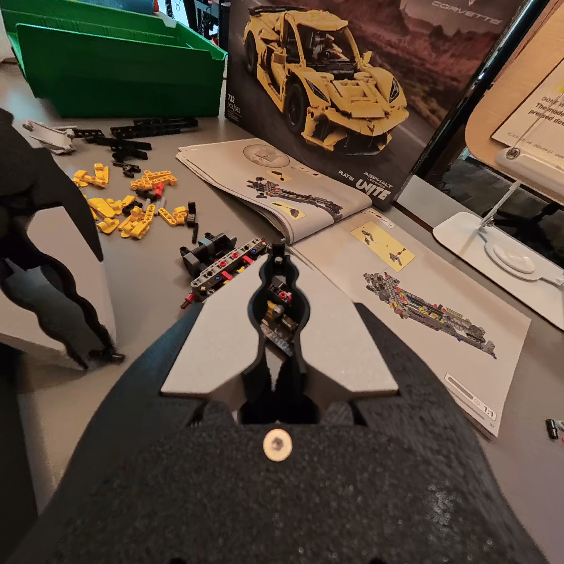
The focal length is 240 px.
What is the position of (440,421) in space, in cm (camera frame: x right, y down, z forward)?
(3.8, 3.4, 5.7)

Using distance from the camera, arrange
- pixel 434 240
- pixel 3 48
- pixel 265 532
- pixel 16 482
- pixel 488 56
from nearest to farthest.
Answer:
pixel 265 532 → pixel 16 482 → pixel 488 56 → pixel 434 240 → pixel 3 48

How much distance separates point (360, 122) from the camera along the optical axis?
0.351 metres

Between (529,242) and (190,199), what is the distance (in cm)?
240.6

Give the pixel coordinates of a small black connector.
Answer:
[278, 252]

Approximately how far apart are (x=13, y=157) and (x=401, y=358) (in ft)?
0.700

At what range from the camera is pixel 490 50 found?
25.2 cm

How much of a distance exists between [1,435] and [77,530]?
0.155 metres

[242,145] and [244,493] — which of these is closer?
[244,493]

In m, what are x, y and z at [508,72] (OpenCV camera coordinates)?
(0.265, -0.246, 0.277)

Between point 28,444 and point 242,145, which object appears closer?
point 28,444

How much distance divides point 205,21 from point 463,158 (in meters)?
3.405

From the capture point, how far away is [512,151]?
0.884 feet

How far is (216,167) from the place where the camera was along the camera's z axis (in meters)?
0.366

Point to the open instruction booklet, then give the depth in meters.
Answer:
(305, 195), 0.349 meters

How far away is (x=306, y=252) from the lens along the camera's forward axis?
0.952ft

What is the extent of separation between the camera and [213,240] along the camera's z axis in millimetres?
236

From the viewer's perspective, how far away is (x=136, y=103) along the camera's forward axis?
40.0 cm

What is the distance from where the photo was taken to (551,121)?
0.844ft
